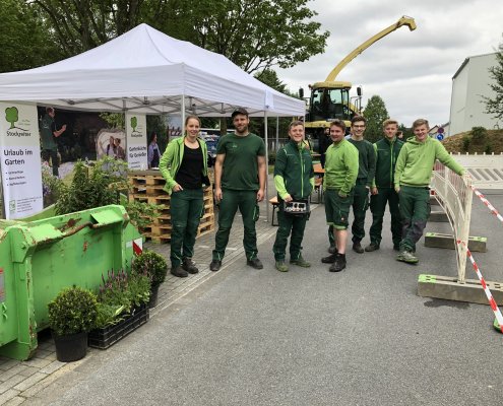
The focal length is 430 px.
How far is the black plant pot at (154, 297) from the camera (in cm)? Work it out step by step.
Edges: (156, 283), (152, 308)
Actual size ≈ 24.5 cm
Size in the image = sqrt((156 - 152)^2 + (308 - 283)^2) = 25 px
Depth = focal length * actual size / size in the image = 430 * 24.5 / 25 = 421.4 cm
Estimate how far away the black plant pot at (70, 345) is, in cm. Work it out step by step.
Edges: (54, 347), (87, 347)
Actual size ≈ 24.9 cm
Size in the image = 87 - 54 = 33 px
Depth = focal length * actual size / size in the image = 430 * 24.9 / 33 = 324.5 cm
